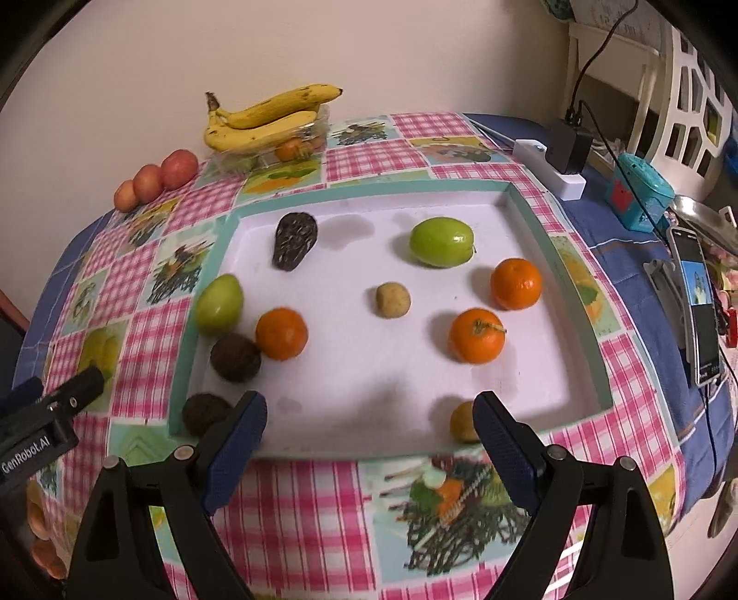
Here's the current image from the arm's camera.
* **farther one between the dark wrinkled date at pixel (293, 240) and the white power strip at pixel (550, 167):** The white power strip
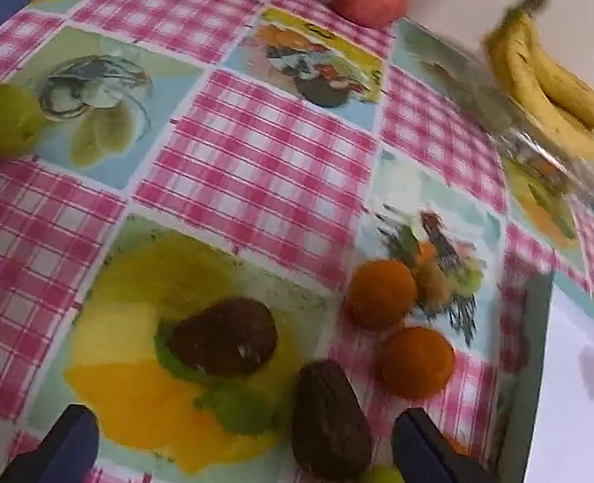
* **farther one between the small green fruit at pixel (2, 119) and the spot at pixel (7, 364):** The small green fruit at pixel (2, 119)
